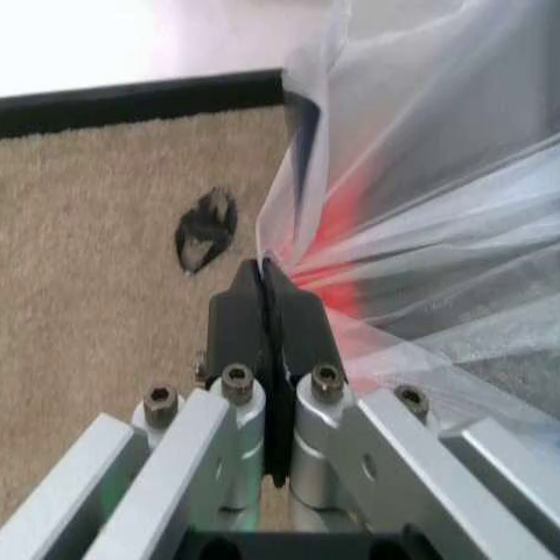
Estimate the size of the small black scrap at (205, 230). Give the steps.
True size ≈ 9.6 cm
Edges: (179, 257), (234, 202)
Size in pixels = √((234 - 179)² + (257 - 202)²) = 78 px
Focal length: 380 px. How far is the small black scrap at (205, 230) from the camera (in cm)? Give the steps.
Distance = focal length × true size / size in pixels = 380 × 9.6 / 78 = 46.8 cm
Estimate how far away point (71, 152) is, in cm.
49.1
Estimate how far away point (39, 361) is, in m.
0.416
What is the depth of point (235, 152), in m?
0.532
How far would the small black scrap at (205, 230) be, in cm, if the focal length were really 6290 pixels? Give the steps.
Distance = focal length × true size / size in pixels = 6290 × 9.6 / 78 = 774.2 cm
